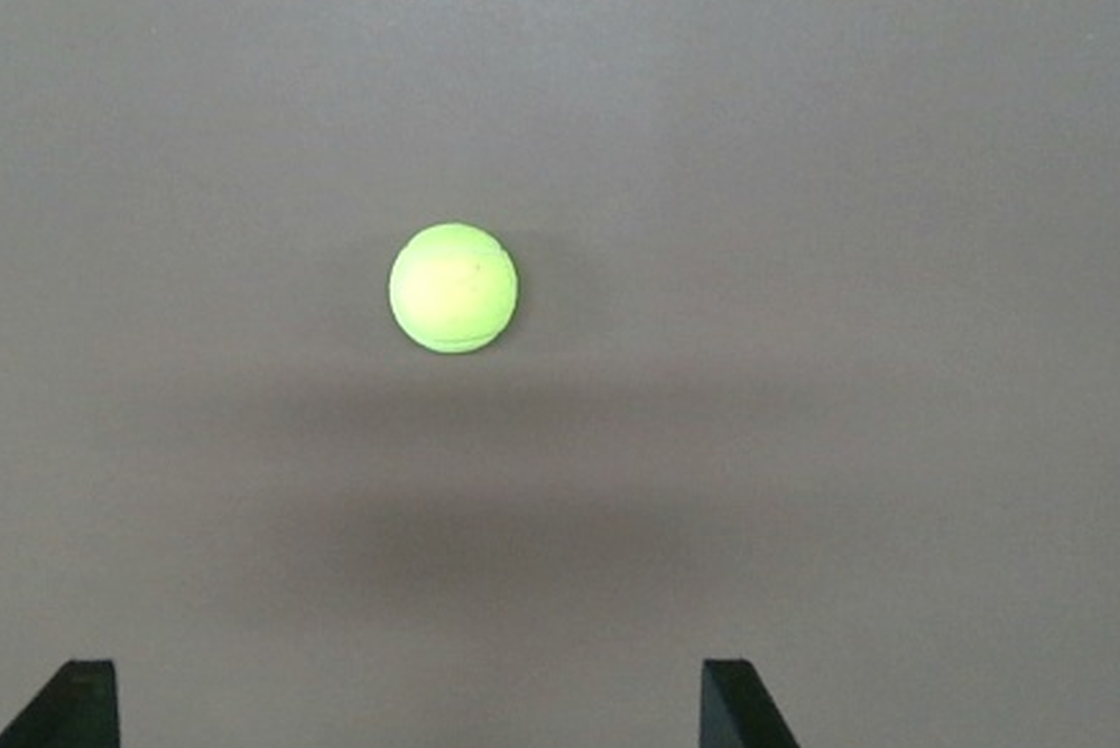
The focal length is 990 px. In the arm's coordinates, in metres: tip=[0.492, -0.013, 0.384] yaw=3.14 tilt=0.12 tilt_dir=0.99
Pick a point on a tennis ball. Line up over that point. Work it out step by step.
Tennis ball: pixel (452, 289)
Where the gripper would land: (497, 301)
Error right in the image ≈ -0.021 m
Error up in the image ≈ 0.008 m
Image right, in the arm's axes = (cos(yaw), sin(yaw)) = (cos(3.14), sin(3.14)) = (-1.000, 0.002)
Image up, in the arm's axes = (-sin(yaw), cos(yaw)) = (-0.002, -1.000)
Move = error right × image right + error up × image up = -0.021 × (-1.000, 0.002) + 0.008 × (-0.002, -1.000) = (0.021, -0.008) m
New position = tip + move = (0.492, -0.013) + (0.021, -0.008) = (0.513, -0.021) m
Distance to move = √(0.021² + (-0.008)²) = 0.022 m
Already lined up (within 0.02 m)? 0.022 ≥ 0.02, so no
